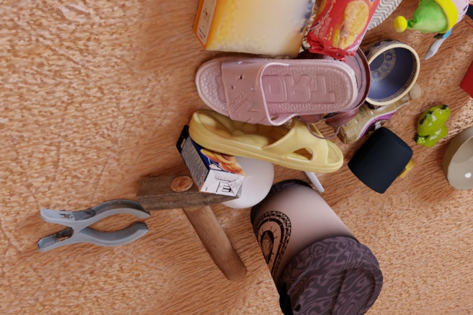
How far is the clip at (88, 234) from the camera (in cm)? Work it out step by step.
Edges: (38, 240), (147, 231)
True span ≈ 16.8 cm
Span in pixels = sqrt((147 - 38)^2 + (240 - 231)^2) = 109 px
Focal length ≈ 620 px
Depth = focal length * true span / span in pixels = 620 * 16.8 / 109 = 95.6 cm
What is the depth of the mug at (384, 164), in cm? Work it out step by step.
Edges: (400, 138), (361, 181)
True span ≈ 10.7 cm
Span in pixels = sqrt((400 - 361)^2 + (181 - 138)^2) = 58 px
Depth = focal length * true span / span in pixels = 620 * 10.7 / 58 = 114.4 cm
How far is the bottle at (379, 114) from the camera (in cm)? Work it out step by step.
Edges: (337, 137), (418, 85)
True span ≈ 16.7 cm
Span in pixels = sqrt((418 - 337)^2 + (137 - 85)^2) = 96 px
Depth = focal length * true span / span in pixels = 620 * 16.7 / 96 = 107.9 cm
